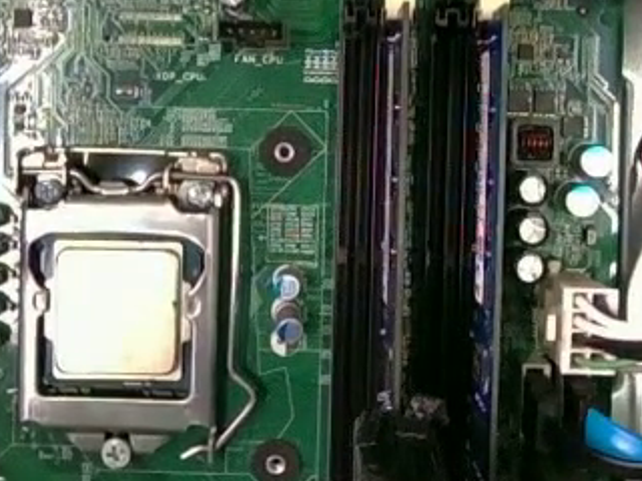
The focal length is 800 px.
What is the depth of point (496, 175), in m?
0.169
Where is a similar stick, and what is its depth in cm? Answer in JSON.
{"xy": [486, 229], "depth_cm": 17.2}
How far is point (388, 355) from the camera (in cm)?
18.6
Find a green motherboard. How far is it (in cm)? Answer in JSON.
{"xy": [109, 49], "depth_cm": 19.0}
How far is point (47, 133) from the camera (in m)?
0.189
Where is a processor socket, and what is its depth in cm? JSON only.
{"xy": [117, 311], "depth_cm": 18.4}
